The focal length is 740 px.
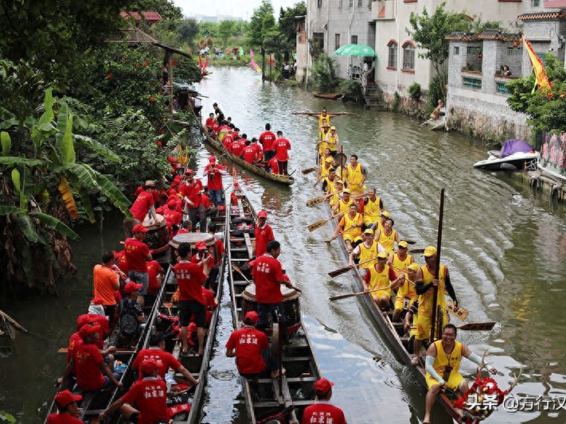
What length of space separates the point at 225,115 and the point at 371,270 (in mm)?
27783

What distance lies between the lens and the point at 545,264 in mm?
15979

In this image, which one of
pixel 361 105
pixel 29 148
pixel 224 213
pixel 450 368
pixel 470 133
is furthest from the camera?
pixel 361 105

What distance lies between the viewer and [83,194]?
12012mm

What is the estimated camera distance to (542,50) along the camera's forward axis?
80.6 ft

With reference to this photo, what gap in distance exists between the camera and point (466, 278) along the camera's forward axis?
15.0m

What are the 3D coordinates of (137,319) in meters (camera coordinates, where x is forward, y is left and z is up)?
(10.92, 2.15, -1.59)

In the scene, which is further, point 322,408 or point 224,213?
point 224,213

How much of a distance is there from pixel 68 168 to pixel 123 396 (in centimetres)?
487

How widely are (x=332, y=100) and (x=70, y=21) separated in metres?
38.2

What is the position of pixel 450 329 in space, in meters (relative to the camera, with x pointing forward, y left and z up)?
(9.00, -2.03, -1.43)

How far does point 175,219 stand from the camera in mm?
15011

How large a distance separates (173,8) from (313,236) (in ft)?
89.7

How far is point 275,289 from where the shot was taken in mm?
10500

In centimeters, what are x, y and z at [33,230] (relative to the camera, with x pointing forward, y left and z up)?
(1150, 388, -29)

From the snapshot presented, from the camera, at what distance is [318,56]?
51172mm

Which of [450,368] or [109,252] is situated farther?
[109,252]

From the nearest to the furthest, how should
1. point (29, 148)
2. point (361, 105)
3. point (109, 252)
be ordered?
point (109, 252)
point (29, 148)
point (361, 105)

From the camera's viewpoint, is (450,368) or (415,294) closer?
(450,368)

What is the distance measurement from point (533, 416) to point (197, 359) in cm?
463

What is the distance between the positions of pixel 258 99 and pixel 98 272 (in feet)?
124

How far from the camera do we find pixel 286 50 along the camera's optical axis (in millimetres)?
61065

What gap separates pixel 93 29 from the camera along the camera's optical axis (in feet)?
26.7
